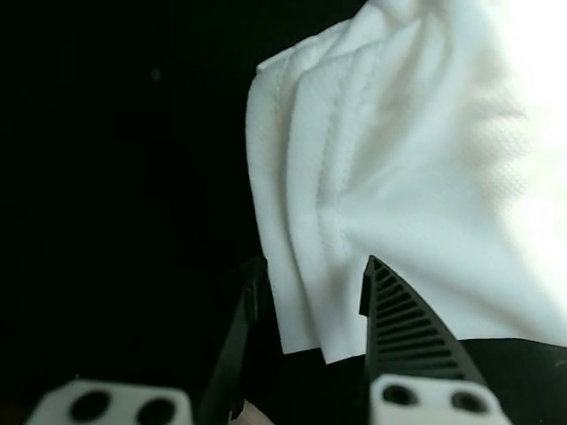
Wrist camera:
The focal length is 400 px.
Depth to the spot at pixel (529, 370), please. [m] Answer: 0.169 m
Find which of the spot at pixel (395, 203) and the spot at pixel (379, 393) lies farther from the camera. Answer: the spot at pixel (395, 203)
From where this photo was taken, how far away is the spot at pixel (456, 411), in m? Answer: 0.072 m
Determine the distance from the spot at pixel (395, 203) to the spot at pixel (376, 226). [m] Answer: 0.010 m
Could you figure out which of the spot at pixel (376, 226) and the spot at pixel (340, 367) is farther away? Answer: the spot at pixel (340, 367)
